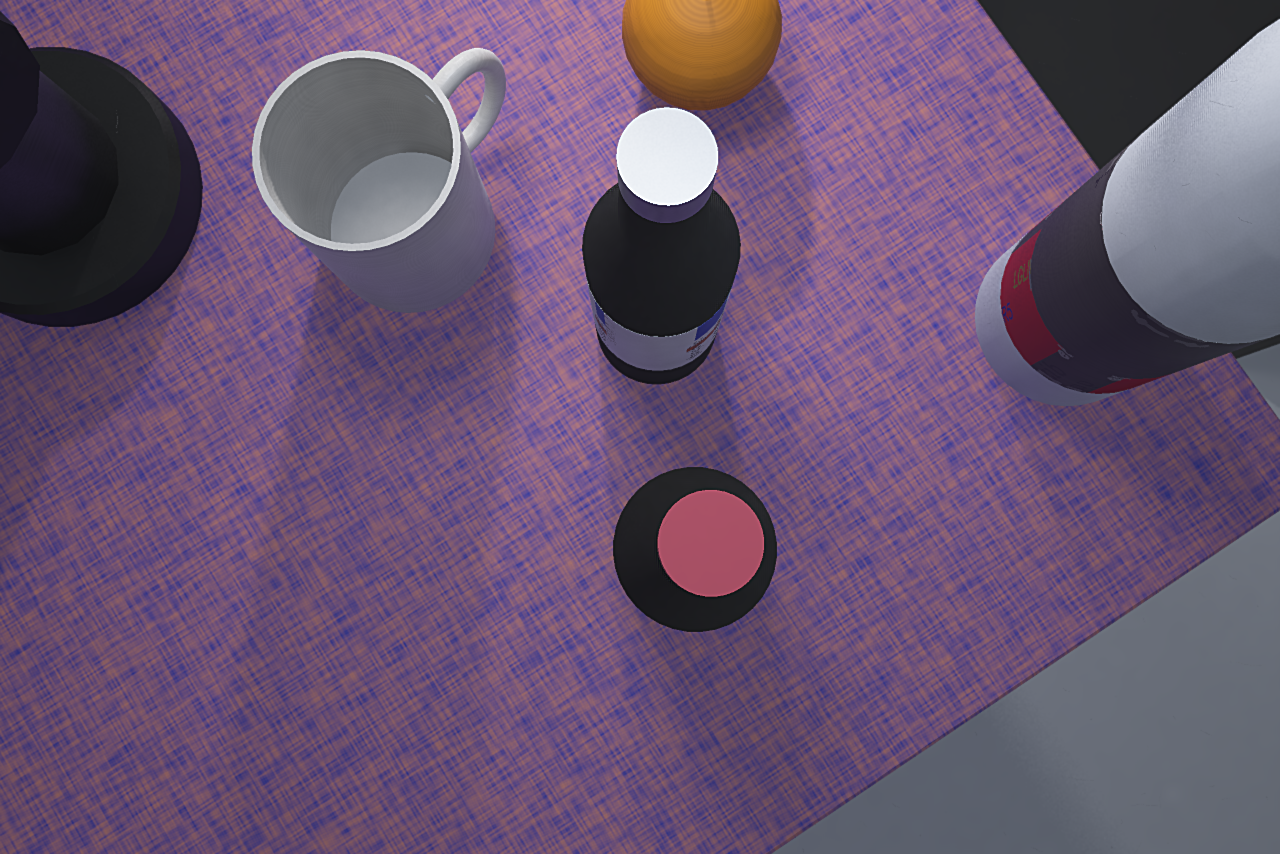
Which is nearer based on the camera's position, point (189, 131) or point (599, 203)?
point (599, 203)

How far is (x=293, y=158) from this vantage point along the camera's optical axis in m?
0.49

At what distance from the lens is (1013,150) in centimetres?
57.0

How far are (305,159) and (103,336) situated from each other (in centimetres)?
14.7

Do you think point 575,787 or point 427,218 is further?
point 575,787

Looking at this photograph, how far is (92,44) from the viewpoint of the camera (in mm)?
577

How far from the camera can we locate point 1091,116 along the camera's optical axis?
1167 mm

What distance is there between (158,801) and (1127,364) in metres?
0.48

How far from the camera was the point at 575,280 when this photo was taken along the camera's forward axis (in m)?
0.56

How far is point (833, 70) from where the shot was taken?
575 mm

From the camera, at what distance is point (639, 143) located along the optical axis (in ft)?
1.08

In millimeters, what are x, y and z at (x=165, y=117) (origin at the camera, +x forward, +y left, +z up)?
(539, 229, 149)

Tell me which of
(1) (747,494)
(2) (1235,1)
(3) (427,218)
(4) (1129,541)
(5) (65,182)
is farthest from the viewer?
(2) (1235,1)

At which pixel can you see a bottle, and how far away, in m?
(661,250), 0.372 m

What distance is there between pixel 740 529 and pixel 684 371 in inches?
8.95

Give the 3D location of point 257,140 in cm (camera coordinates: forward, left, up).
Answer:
(45.6, 15.6, 11.7)

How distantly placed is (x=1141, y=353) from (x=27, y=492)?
0.51 meters

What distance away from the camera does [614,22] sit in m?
0.58
